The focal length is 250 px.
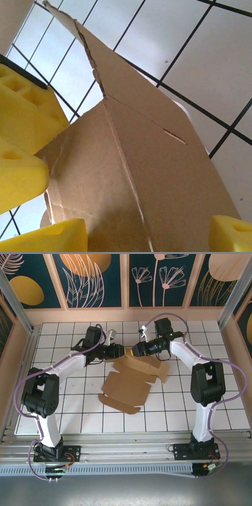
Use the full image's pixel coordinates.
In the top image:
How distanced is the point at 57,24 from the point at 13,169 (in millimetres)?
427

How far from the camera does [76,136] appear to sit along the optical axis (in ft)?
0.376

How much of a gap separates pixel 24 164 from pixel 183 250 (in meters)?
0.067

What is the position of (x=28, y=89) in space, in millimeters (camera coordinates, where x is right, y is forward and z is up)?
(-51, 136, 19)

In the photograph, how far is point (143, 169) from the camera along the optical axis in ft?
0.321

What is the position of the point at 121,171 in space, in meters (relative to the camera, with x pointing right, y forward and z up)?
(-0.002, 0.092, -0.017)

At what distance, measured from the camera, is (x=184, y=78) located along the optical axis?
0.879 feet

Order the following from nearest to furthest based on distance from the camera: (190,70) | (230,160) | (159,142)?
(159,142)
(230,160)
(190,70)

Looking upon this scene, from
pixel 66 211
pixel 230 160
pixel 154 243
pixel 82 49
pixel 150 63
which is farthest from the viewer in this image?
pixel 82 49

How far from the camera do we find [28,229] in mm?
373

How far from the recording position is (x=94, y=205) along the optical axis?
0.095 metres

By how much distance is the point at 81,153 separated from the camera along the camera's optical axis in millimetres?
109

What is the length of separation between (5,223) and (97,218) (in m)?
0.393

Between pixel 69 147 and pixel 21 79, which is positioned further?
pixel 21 79

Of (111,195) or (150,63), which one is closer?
(111,195)

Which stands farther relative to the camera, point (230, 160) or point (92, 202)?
point (230, 160)

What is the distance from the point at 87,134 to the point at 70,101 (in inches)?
11.18

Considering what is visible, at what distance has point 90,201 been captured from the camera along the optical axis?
97 millimetres

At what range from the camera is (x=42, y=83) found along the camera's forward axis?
14.6cm

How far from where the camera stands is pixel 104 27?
0.376 m

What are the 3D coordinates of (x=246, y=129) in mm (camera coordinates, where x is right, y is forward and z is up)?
(105, 214, -3)

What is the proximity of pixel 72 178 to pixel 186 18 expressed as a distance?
0.246 m
